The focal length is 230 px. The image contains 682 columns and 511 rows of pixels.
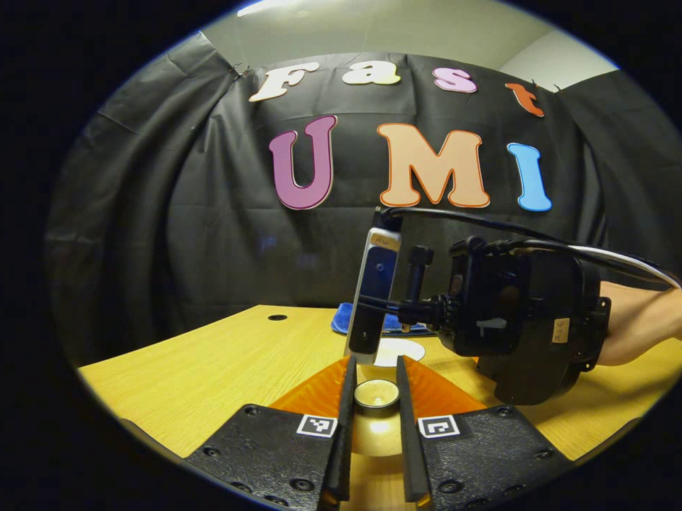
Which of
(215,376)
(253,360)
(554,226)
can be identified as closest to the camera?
(215,376)

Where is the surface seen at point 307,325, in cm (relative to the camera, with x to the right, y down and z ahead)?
(-8.5, 18.8, 51.8)

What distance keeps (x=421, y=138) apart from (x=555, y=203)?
1.704 ft

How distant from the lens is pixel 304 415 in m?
0.068

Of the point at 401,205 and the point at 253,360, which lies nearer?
the point at 253,360

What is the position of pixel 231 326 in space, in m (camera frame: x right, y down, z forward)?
(-0.269, 0.189, 0.479)

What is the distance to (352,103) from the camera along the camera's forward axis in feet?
2.054

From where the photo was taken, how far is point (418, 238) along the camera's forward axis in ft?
1.984

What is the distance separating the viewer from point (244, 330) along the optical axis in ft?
1.508

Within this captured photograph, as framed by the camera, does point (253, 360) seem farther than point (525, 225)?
No

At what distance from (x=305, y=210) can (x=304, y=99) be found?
51.7 centimetres

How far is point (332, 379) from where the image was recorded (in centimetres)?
11.2

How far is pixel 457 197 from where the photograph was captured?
565mm

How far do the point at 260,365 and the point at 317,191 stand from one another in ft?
1.618

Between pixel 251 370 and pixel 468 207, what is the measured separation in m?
0.672

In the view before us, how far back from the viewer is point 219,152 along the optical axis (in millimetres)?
649

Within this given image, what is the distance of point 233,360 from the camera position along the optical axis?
11.85 inches

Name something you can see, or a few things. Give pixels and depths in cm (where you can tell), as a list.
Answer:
- wooden table [208,377]: 23.4 cm
- beige teacup lid [375,436]
- blue coaster [344,319]
